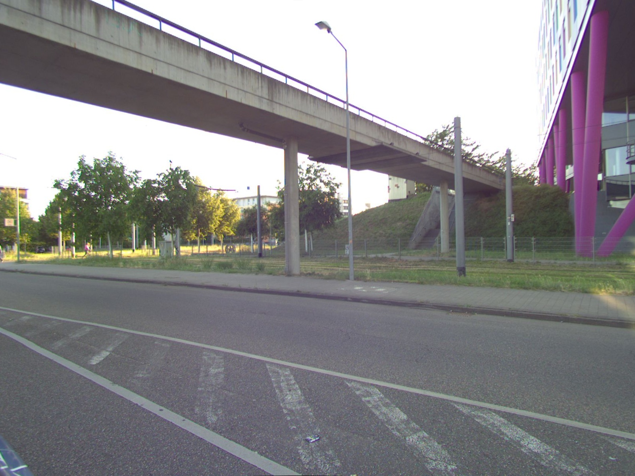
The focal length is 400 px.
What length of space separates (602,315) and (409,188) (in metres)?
40.3

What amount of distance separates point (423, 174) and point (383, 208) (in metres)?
17.6

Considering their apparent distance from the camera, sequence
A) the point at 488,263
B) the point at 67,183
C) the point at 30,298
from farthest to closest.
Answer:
the point at 67,183, the point at 488,263, the point at 30,298

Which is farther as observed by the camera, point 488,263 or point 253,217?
point 253,217

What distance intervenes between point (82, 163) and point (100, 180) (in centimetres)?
222

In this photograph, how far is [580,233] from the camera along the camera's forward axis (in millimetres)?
26250

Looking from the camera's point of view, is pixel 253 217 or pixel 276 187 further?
pixel 253 217

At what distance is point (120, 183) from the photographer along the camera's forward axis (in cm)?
2664

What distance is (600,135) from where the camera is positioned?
21.9 meters

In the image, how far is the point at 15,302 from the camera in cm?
1008

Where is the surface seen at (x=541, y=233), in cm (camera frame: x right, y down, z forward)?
(1734, -37, 3154)

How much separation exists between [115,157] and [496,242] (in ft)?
100

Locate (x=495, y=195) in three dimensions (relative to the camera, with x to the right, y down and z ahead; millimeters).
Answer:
(18290, -4264, 41571)

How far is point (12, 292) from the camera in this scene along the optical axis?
12.3m

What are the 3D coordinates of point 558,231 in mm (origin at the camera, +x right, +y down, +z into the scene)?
(18517, -488, 31371)

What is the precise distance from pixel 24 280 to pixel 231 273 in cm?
941

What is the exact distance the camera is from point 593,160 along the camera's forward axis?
2239cm

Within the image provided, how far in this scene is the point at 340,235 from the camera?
144ft

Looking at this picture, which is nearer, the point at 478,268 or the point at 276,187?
the point at 478,268

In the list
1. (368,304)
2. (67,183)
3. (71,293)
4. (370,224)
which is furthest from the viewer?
(370,224)

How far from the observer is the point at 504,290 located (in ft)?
37.0

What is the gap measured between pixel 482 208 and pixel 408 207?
8.05m

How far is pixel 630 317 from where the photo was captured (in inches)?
297
